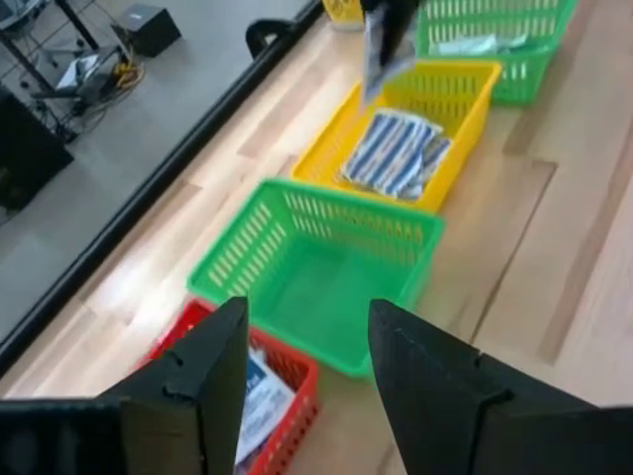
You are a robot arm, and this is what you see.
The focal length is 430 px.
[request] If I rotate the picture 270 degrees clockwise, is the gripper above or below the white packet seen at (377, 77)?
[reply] below
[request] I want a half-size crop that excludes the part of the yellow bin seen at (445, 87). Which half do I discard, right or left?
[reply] right
